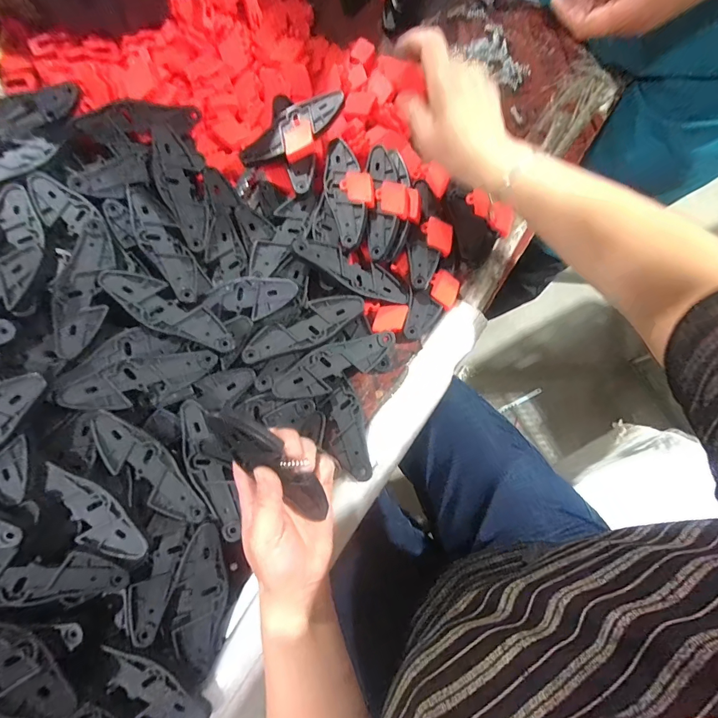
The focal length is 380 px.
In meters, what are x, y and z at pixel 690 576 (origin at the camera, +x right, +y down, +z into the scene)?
(0.163, 0.107, 0.187)

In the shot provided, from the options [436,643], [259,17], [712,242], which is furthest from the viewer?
[259,17]

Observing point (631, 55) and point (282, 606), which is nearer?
point (282, 606)

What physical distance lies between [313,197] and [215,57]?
201 mm

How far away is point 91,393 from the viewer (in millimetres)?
328

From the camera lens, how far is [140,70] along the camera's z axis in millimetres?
393

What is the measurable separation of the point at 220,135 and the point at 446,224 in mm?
275

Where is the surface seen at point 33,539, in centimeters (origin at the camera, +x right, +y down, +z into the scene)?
(-24.9, 13.8, 29.2)

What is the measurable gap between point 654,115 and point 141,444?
0.670 m

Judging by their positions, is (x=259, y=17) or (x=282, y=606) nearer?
(x=282, y=606)

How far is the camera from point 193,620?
12.65 inches

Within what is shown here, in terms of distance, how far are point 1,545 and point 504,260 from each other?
1.671 feet

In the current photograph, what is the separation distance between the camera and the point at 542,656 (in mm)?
219

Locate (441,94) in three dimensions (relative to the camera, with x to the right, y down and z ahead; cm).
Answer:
(7.0, -22.4, 32.3)

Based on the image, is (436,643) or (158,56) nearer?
(436,643)

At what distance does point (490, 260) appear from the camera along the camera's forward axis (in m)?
0.420

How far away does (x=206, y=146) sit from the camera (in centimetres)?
43.4

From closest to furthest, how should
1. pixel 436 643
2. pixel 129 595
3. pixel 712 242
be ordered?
pixel 436 643
pixel 712 242
pixel 129 595

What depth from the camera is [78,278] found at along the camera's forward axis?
333 millimetres

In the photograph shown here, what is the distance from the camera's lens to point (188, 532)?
0.340 meters

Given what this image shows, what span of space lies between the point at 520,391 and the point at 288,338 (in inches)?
35.33

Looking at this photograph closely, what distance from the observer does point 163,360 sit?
343mm

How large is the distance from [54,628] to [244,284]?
1.020 feet
